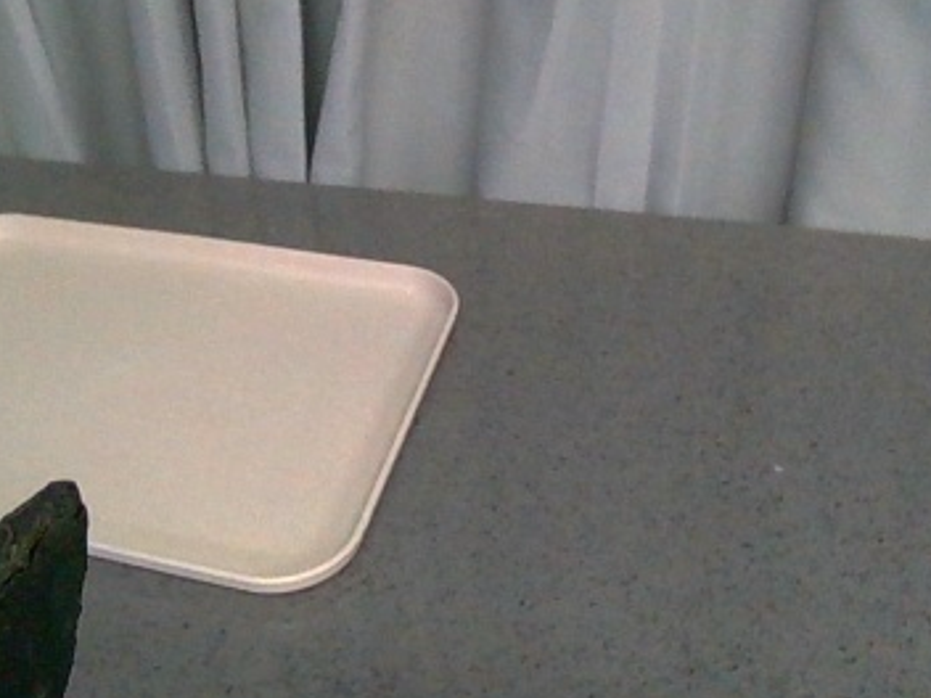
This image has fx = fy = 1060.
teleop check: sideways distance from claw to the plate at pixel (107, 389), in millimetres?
169 mm to the left

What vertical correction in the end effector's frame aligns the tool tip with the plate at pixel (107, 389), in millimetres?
230 mm down

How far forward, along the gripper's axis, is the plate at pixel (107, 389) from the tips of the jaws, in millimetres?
337 mm

